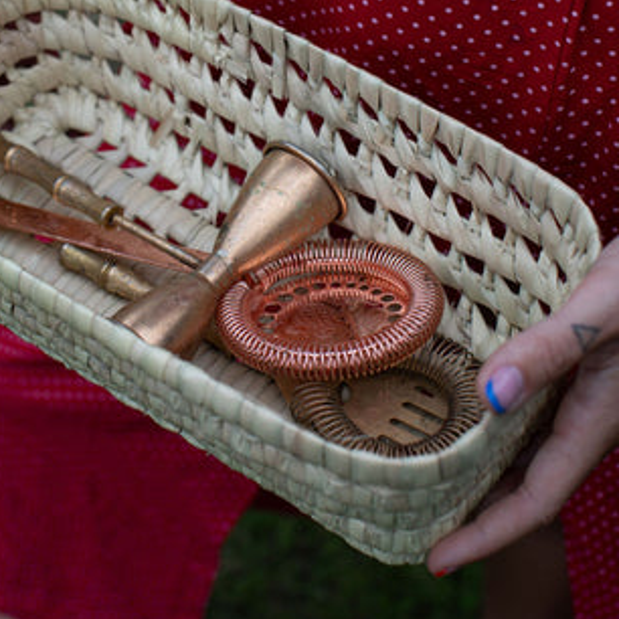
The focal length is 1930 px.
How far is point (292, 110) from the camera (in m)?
0.804
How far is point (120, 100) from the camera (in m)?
0.889
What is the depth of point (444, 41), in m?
0.774
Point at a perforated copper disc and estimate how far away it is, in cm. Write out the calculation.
Location: (332, 312)
Endpoints: (219, 328), (441, 296)
Apparent span = sqrt((441 - 219)**2 + (328 - 296)**2) = 224 px
Actual span ~ 8.8 cm
Distance = focal length * actual span / apparent span = 1930 * 8.8 / 224 = 75.8 cm
